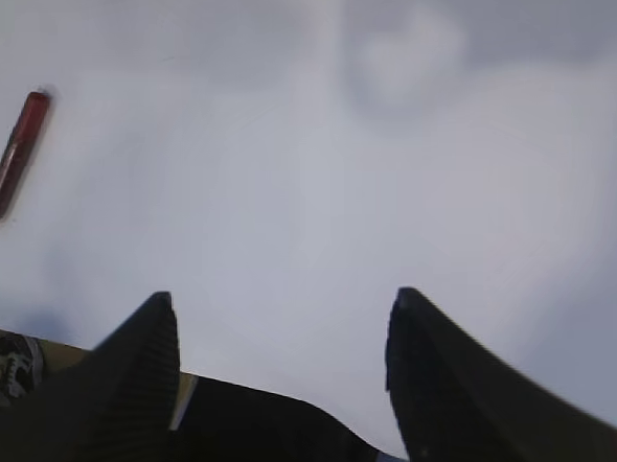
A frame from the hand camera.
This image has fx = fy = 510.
Operator: How far away along the pointing direction is the red glue pen seen at (14, 161) from the gripper fingertips?
(A) 9.1 inches
(B) 15.5 inches
(C) 26.5 inches
Robot: A
Operator: Relative to the gripper, how far over to the left or right is the red glue pen seen at (14, 161)?
(A) 6.9 inches to the right
(B) 6.9 inches to the left
Robot: B
